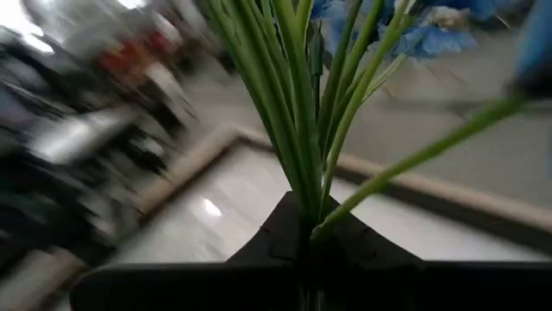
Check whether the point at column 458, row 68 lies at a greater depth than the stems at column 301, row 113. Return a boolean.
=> True
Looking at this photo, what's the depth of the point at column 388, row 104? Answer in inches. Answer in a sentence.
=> Measured from the camera, the point at column 388, row 104 is 83.4 inches away.
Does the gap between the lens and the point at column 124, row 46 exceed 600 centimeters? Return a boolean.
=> False
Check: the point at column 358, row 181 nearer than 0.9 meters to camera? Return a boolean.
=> True
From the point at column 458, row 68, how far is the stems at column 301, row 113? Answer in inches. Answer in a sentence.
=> The estimated distance from the stems at column 301, row 113 to the point at column 458, row 68 is 95.8 inches.
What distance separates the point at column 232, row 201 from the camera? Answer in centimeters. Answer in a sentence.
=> From the lens, the point at column 232, row 201 is about 52.2 centimeters away.
